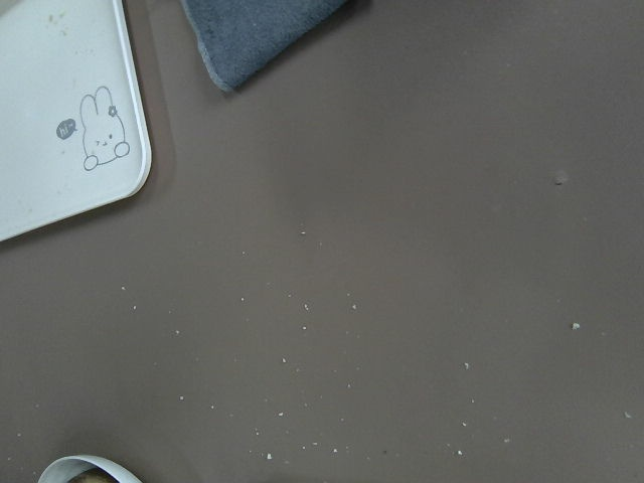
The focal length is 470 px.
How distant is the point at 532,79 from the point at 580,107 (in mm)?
28

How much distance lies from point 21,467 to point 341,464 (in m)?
0.41

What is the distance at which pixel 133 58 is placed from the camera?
378mm

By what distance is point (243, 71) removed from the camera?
0.32 meters

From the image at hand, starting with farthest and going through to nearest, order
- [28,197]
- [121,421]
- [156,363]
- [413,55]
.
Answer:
[28,197]
[121,421]
[156,363]
[413,55]

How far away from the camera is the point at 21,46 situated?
441 millimetres

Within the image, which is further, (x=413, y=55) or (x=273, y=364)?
(x=273, y=364)

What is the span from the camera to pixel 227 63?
1.043ft

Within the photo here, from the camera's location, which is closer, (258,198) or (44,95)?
(258,198)

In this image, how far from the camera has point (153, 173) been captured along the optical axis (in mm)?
377

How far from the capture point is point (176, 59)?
0.36 meters

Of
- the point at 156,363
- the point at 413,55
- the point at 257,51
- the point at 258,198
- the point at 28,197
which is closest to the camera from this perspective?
the point at 413,55

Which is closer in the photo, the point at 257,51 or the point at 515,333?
the point at 515,333

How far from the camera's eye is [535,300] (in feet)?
0.83

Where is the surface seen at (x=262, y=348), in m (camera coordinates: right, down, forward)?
(-0.045, 0.080, 0.341)

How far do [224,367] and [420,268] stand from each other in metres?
0.18

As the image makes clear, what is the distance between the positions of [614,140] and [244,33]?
23.1cm

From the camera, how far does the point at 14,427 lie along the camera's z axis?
1.667ft

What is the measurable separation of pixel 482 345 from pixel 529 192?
0.09 metres

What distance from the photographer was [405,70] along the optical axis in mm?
275

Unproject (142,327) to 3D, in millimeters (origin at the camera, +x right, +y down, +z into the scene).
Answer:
(-155, 75, 399)

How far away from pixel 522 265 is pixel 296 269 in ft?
0.47

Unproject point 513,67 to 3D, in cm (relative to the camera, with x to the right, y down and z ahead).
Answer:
(10.1, -9.2, 24.8)
